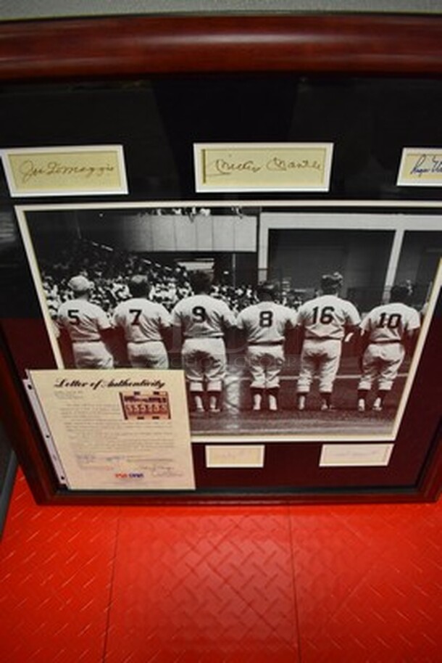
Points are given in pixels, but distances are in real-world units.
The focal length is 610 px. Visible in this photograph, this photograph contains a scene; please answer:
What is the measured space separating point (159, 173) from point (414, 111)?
24 cm

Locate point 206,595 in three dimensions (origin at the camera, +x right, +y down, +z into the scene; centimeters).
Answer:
(-2, 37, 85)

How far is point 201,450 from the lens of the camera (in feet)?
2.84

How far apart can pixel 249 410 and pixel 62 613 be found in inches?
14.9

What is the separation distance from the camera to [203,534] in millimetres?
917

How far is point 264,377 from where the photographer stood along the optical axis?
30.6 inches

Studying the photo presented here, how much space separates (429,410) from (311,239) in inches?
12.9

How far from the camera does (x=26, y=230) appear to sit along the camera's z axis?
2.05 ft

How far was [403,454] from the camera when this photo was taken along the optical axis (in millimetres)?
879

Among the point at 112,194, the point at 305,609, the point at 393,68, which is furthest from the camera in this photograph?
the point at 305,609

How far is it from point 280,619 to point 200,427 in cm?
28

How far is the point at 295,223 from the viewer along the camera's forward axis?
0.62 m

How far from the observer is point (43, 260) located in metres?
0.65

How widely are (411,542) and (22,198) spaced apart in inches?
28.6

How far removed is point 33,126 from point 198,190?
0.53ft

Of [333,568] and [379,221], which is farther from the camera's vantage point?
[333,568]

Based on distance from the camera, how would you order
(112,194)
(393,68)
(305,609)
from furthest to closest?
(305,609), (112,194), (393,68)

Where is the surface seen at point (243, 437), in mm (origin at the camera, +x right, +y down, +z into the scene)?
(31, 149, 853)

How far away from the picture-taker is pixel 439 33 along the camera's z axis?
0.50m

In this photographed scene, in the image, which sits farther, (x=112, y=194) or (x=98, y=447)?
(x=98, y=447)

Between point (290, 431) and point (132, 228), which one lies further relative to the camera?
point (290, 431)

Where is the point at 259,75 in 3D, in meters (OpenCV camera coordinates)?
(0.03, -0.22, 0.51)

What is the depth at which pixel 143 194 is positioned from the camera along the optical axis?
1.95 ft
